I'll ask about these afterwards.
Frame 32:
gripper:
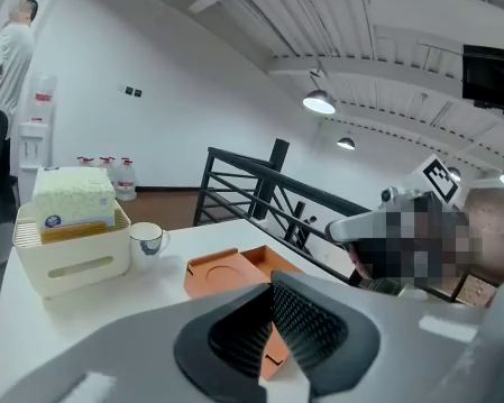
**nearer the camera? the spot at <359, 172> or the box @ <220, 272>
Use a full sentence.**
Measured from the camera, the closer of the spot at <359, 172> and the box @ <220, 272> is the box @ <220, 272>.

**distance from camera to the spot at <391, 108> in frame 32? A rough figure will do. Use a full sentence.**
In camera coordinates, the spot at <391, 108> in frame 32 has a depth of 2.4 metres.

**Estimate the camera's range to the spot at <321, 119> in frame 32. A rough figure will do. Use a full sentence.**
Seen from the camera, the spot at <321, 119> in frame 32 lies at a depth of 4.4 metres.

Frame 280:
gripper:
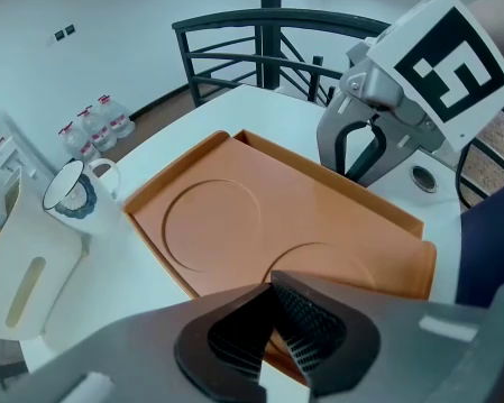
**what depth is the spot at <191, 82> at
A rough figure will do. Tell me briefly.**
The spot at <191, 82> is at a depth of 1.1 metres.

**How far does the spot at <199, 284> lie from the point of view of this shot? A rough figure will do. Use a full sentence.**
Looking through the camera, the spot at <199, 284> is about 0.1 metres away.

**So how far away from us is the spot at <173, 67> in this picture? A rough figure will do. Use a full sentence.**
Relative to the camera, the spot at <173, 67> sits at a depth of 1.9 metres.

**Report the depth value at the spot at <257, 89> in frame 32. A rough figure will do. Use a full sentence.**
The scene depth at the spot at <257, 89> in frame 32 is 2.9 metres.

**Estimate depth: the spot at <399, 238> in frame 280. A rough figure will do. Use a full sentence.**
The spot at <399, 238> in frame 280 has a depth from the camera of 0.1 metres.

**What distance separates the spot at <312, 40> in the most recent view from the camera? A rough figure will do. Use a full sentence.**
The estimated depth of the spot at <312, 40> in the most recent view from the camera is 1.8 metres.

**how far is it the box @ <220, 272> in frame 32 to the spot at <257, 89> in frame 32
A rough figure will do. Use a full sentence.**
A straight line from the box @ <220, 272> in frame 32 to the spot at <257, 89> in frame 32 would be 3.5 metres long.

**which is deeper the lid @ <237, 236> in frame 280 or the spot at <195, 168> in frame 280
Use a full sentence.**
Between the lid @ <237, 236> in frame 280 and the spot at <195, 168> in frame 280, the one lying at greater depth is the spot at <195, 168> in frame 280.

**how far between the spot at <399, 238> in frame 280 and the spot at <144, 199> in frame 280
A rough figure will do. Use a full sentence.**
From the spot at <399, 238> in frame 280 to the spot at <144, 199> in frame 280 it is 0.2 metres.

